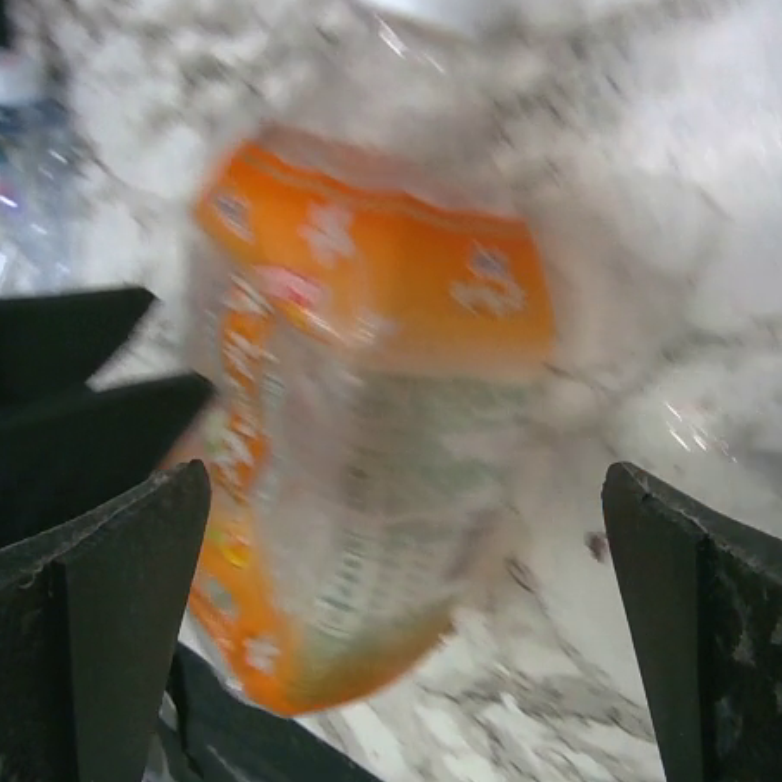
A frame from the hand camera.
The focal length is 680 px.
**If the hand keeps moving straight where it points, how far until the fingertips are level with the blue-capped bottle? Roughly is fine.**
26 centimetres

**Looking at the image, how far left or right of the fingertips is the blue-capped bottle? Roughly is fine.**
22 centimetres left

